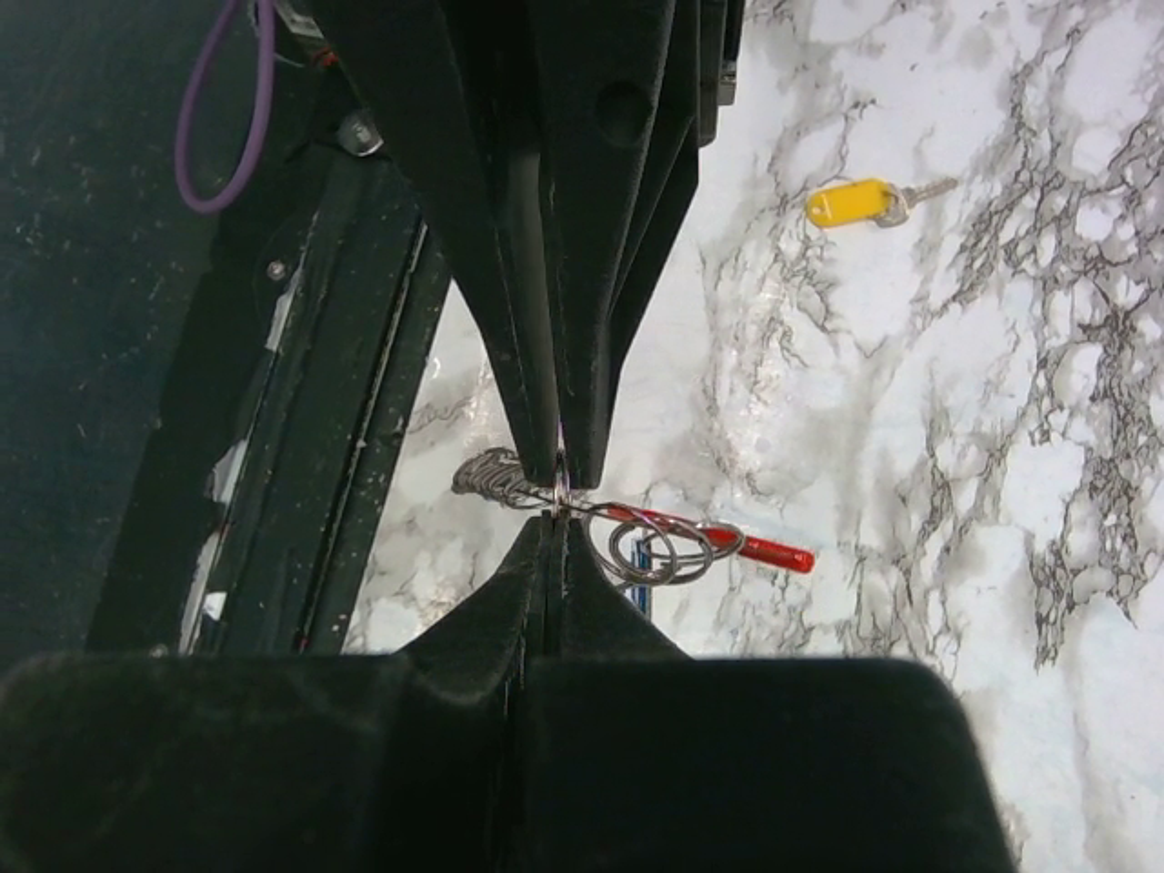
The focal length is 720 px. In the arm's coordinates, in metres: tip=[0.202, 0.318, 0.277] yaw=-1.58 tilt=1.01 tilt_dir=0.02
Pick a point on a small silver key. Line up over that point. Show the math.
Small silver key: pixel (906, 199)
Where the gripper would land: (597, 537)
Offset right in the picture ≈ 0.186 m
Offset up in the picture ≈ 0.195 m
Picture right, in the arm's axes = (cos(yaw), sin(yaw)) = (cos(-1.58), sin(-1.58)) = (-0.009, -1.000)
Picture up, in the arm's axes = (-sin(yaw), cos(yaw)) = (1.000, -0.009)
Move = offset right × picture right + offset up × picture up = 0.186 × (-0.009, -1.000) + 0.195 × (1.000, -0.009) = (0.193, -0.188) m
Target = tip + move = (0.202, 0.318) + (0.193, -0.188) = (0.395, 0.130) m
Length of the move = √(0.193² + (-0.188)²) = 0.269 m
Lined up before the move (within 0.02 m)? 0.269 ≥ 0.02, so no
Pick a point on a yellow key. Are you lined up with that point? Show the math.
Yellow key: pixel (855, 200)
Where the gripper would land: (597, 537)
Offset right in the picture ≈ 0.156 m
Offset up in the picture ≈ 0.194 m
Picture right, in the arm's axes = (cos(yaw), sin(yaw)) = (cos(-1.58), sin(-1.58)) = (-0.009, -1.000)
Picture up, in the arm's axes = (-sin(yaw), cos(yaw)) = (1.000, -0.009)
Move = offset right × picture right + offset up × picture up = 0.156 × (-0.009, -1.000) + 0.194 × (1.000, -0.009) = (0.193, -0.158) m
Target = tip + move = (0.202, 0.318) + (0.193, -0.158) = (0.395, 0.160) m
Length of the move = √(0.193² + (-0.158)²) = 0.249 m
Lined up (within 0.02 m)? 0.249 ≥ 0.02, so no
